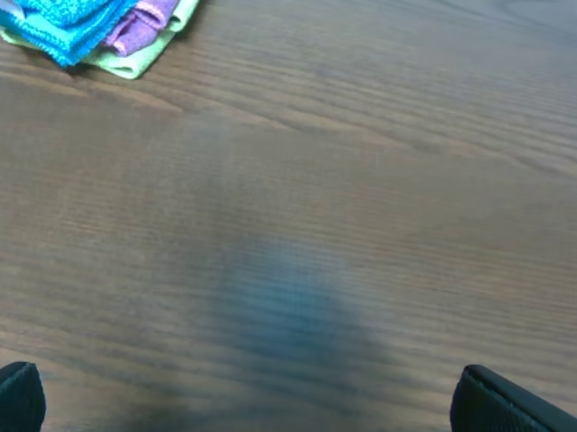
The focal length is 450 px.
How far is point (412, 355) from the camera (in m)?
0.22
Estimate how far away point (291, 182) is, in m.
0.27
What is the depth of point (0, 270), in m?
0.21
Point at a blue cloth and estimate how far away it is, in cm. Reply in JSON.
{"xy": [68, 40], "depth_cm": 26.0}
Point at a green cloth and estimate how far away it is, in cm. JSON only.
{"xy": [128, 65], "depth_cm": 29.6}
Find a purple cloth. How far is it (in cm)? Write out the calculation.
Pixel: (145, 21)
Opposite edges: (137, 5), (162, 28)
Size in the image = sqrt((162 - 137)^2 + (28 - 5)^2) = 34 px
True size ≈ 2.1 cm
Distance from the camera = focal length * true size / size in the image = 450 * 2.1 / 34 = 27.8 cm
